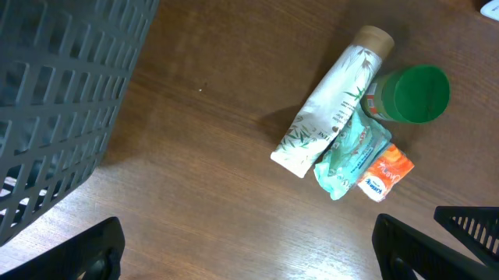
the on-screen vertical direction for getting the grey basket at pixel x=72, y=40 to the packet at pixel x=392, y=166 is down
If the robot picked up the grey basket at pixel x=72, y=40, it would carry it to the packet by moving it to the right in the frame.
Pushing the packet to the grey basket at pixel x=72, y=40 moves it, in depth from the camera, closer
